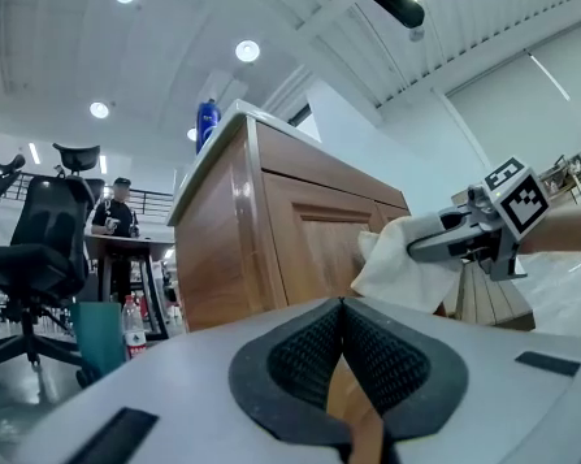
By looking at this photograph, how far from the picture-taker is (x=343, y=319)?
0.340ft

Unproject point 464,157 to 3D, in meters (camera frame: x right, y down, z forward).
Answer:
(2.812, -1.174, 2.224)

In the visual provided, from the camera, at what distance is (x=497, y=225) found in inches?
5.88

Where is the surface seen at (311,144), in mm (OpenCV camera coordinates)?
(33, -156, 329)

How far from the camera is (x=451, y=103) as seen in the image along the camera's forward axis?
230.4cm

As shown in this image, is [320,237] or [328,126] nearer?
[320,237]

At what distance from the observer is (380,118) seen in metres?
3.183

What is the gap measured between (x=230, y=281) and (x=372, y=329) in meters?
0.209

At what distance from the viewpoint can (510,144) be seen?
5.555 ft

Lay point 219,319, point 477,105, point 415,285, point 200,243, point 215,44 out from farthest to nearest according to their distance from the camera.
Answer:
point 215,44 → point 477,105 → point 200,243 → point 219,319 → point 415,285

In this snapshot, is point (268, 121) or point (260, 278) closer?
point (260, 278)

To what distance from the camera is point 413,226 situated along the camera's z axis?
24.1cm

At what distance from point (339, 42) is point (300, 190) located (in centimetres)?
329.1

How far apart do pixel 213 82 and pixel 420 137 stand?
4581 millimetres

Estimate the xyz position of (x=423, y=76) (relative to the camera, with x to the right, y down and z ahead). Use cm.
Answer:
(245.9, -307.8, 249.3)

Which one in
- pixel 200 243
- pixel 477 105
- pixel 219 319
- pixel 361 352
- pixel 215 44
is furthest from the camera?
pixel 215 44

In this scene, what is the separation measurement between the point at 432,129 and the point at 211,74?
4.721 m

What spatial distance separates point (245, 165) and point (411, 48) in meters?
3.944

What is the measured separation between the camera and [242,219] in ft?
0.765

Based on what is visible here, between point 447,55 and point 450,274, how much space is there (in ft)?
14.835

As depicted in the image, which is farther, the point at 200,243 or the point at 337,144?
the point at 337,144

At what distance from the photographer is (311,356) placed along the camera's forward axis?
8.7 centimetres

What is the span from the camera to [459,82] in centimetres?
208.0
